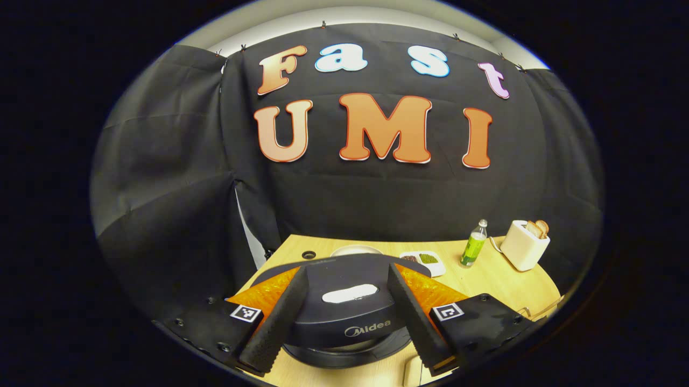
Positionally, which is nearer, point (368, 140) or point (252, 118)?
point (368, 140)

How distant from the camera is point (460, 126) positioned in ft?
1.807

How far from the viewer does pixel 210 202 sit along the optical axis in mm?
670

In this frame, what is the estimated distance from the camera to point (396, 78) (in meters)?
0.532

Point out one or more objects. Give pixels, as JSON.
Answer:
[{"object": "rice cooker", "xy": [344, 306]}]

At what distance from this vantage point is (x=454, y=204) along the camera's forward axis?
0.662 meters

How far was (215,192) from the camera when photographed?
2.307 feet

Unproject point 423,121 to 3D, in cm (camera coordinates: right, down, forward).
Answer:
(31.0, -33.4, 57.5)

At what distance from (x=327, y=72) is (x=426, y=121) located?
0.486 m

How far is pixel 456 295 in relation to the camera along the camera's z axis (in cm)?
7.6

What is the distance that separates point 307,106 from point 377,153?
378 mm

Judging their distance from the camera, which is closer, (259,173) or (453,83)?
(453,83)

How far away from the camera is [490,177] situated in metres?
0.584

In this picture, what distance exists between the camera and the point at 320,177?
2.430 ft

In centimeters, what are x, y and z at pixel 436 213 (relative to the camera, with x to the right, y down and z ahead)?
(40.9, 8.9, 68.9)

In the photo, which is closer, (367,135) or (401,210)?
(367,135)

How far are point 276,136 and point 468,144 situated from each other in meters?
0.863

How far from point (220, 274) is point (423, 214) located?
1.132 metres
